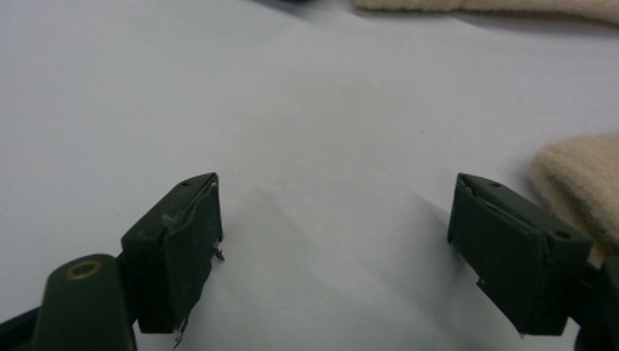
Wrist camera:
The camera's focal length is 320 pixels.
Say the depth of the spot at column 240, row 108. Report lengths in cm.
around 13.2 centimetres
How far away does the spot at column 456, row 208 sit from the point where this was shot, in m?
around 0.088 metres
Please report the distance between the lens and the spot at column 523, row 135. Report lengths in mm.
around 129 millimetres
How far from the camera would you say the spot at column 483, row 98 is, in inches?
around 5.4 inches
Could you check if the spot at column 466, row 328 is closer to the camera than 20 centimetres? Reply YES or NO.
YES
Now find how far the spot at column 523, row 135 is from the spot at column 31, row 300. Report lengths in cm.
around 18.3 centimetres
